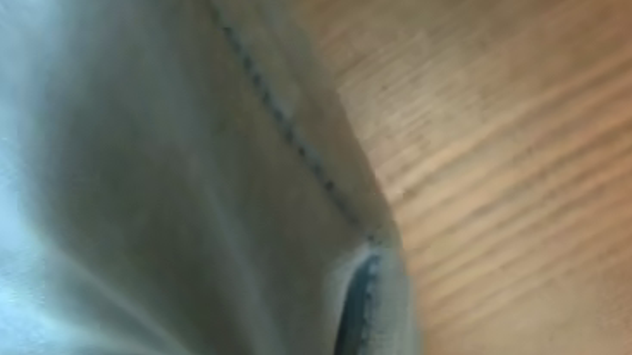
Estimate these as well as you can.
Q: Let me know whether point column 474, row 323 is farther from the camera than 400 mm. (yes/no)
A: no
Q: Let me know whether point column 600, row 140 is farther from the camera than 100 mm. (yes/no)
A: yes
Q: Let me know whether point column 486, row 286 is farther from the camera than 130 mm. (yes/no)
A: yes
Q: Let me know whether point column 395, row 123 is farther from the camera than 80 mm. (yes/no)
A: yes
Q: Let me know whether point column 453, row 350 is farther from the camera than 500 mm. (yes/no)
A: no
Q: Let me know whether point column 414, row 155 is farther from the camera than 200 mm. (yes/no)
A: no
